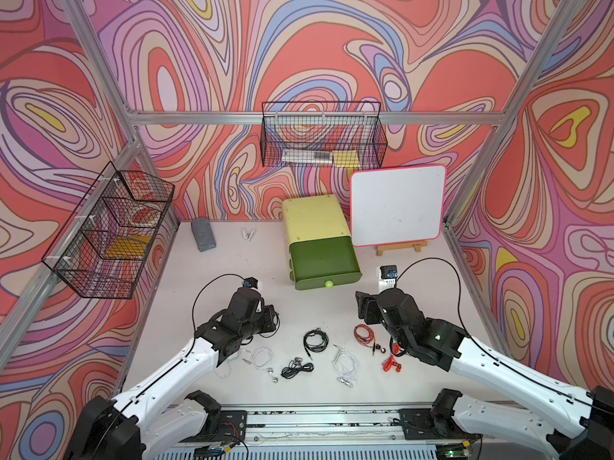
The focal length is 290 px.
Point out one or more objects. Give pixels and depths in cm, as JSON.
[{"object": "red earphones coiled", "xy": [364, 334], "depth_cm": 91.0}, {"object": "white earphones", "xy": [346, 364], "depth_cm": 85.4}, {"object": "wooden easel stand", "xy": [417, 246], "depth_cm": 109.0}, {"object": "grey sponge block", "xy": [202, 229], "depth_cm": 116.1}, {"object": "pink framed whiteboard", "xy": [388, 205], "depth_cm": 102.2}, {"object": "aluminium base rail", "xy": [290, 437], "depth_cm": 74.0}]
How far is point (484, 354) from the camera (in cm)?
49.6
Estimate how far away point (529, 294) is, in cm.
83.0
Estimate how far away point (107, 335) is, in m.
0.846
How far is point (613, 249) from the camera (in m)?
0.612
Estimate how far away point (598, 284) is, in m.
0.646
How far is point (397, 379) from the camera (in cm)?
84.0
